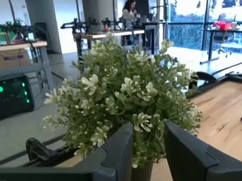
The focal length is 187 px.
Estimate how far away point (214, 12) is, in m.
4.050
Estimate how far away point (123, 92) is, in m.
0.185
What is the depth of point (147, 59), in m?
0.207
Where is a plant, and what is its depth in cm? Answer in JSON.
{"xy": [128, 102], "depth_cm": 18.8}
